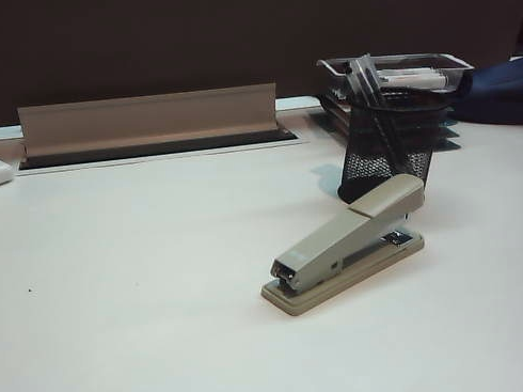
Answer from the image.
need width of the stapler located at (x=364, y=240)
5.3 cm

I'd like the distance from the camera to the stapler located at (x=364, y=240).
36.8 cm

